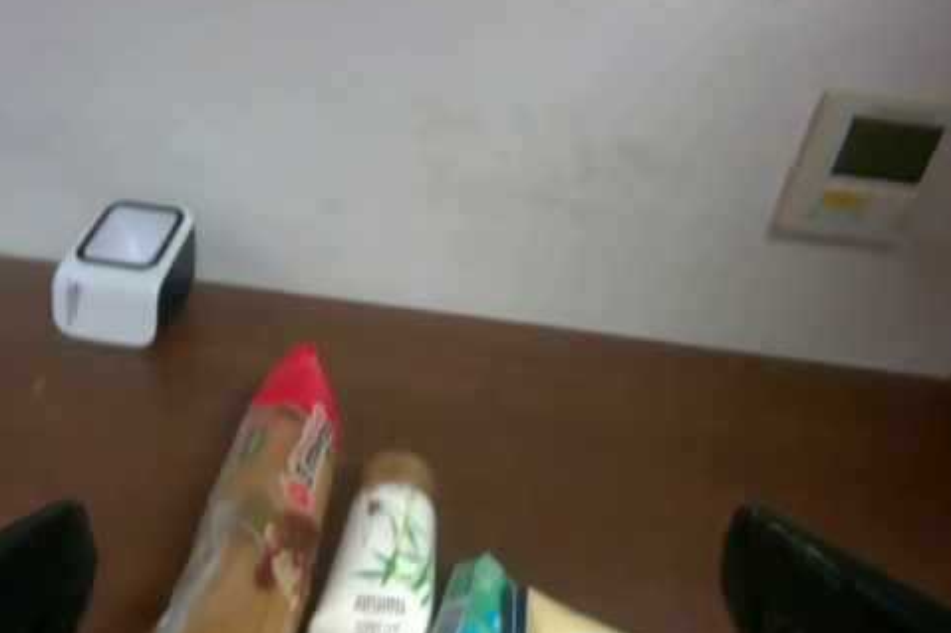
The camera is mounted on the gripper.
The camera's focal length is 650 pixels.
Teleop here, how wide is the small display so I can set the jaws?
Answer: 52 mm
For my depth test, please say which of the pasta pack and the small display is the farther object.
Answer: The small display
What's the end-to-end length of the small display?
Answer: 82 mm
